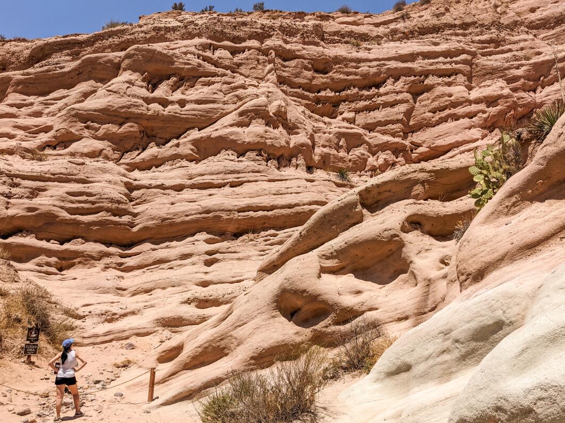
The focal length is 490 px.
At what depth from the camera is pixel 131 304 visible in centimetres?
1496

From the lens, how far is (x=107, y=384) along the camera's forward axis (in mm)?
11377

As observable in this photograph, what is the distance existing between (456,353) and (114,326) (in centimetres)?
1098

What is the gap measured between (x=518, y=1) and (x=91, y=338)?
99.5 ft

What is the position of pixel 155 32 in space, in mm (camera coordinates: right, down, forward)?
(-6553, -9291, 25800)

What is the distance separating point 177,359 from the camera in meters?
10.7

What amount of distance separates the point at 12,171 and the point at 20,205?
1692mm

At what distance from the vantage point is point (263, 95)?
865 inches

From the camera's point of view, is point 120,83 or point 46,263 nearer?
point 46,263

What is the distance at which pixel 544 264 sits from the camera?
5.72 m

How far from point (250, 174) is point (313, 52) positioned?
10.5 meters

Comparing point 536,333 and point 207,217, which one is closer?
point 536,333

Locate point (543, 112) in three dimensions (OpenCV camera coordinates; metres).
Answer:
(5.05, -1.92, 9.48)

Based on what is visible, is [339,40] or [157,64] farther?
[339,40]

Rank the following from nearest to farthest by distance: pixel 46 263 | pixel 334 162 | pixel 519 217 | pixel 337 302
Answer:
pixel 519 217, pixel 337 302, pixel 46 263, pixel 334 162

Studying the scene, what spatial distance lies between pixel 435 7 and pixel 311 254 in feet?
87.8

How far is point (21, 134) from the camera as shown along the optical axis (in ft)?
71.6

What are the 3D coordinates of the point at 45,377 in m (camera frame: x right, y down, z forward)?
(-5.57, 3.91, 11.79)

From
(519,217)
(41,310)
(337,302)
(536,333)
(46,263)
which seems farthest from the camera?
(46,263)

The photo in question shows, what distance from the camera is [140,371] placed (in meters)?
11.5

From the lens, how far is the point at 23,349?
12.3 m

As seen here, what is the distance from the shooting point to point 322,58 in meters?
26.0

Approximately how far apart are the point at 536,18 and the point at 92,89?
2443 cm
